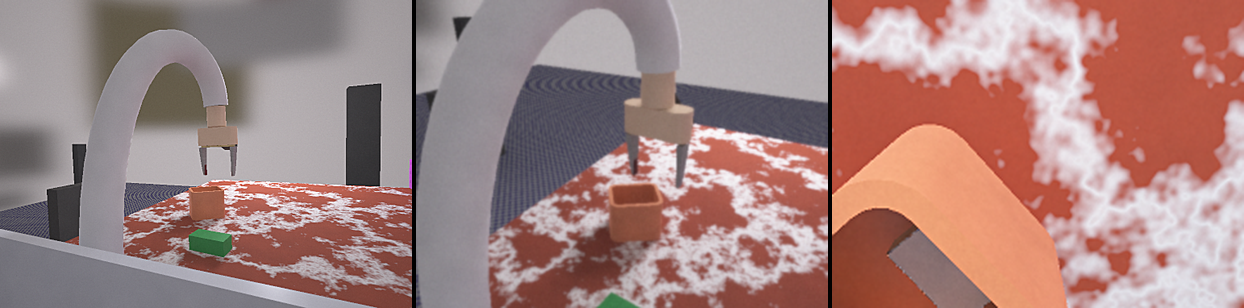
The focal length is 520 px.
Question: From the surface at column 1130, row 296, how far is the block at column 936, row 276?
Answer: The segment joining the surface at column 1130, row 296 and the block at column 936, row 276 has a length of 9.0 cm.

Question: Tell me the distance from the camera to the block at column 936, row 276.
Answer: Seen from the camera, the block at column 936, row 276 lies at a depth of 20.8 cm.

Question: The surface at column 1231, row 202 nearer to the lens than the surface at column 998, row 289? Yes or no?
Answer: no

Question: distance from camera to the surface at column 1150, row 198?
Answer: From the viewpoint of this photo, the surface at column 1150, row 198 is 22.6 cm away.

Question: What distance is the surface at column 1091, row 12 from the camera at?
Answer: The estimated depth of the surface at column 1091, row 12 from the camera is 20.9 cm.

